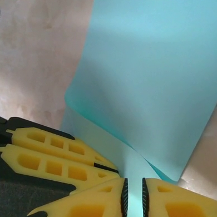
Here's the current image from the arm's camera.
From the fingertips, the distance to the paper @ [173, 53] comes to 66 millimetres.
